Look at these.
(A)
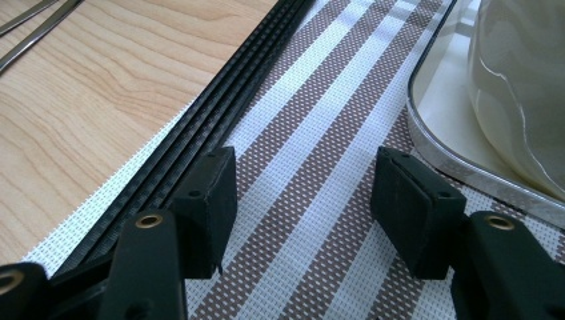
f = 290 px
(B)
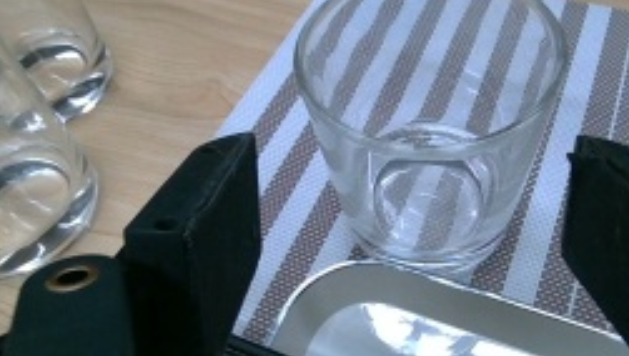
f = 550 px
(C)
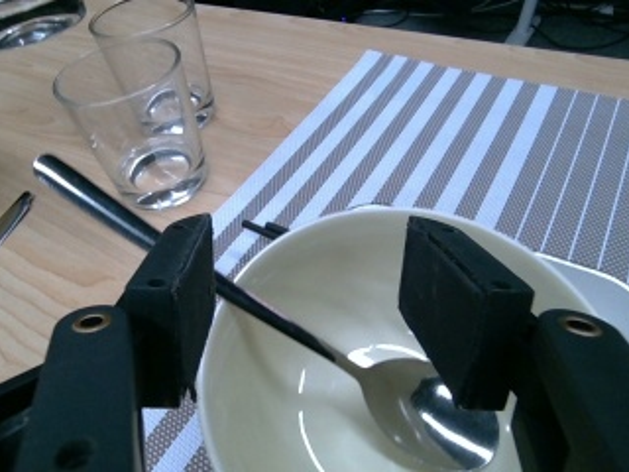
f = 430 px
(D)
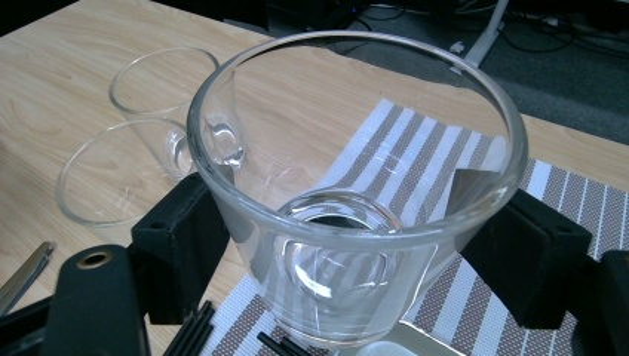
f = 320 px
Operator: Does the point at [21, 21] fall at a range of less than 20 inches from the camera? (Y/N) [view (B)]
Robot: Y.
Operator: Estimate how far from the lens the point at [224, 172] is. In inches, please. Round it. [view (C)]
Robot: Roughly 12 inches.
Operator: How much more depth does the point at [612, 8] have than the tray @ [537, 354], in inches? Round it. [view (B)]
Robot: Roughly 3 inches.
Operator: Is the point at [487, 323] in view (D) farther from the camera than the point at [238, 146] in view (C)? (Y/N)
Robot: N.
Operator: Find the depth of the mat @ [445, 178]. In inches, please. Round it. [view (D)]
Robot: Roughly 4 inches.
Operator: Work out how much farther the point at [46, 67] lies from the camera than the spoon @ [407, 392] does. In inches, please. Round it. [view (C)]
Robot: Roughly 10 inches.
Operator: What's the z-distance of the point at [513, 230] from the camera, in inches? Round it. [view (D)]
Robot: Roughly 3 inches.
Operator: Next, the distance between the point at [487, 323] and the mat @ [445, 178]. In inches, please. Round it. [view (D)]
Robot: Roughly 6 inches.
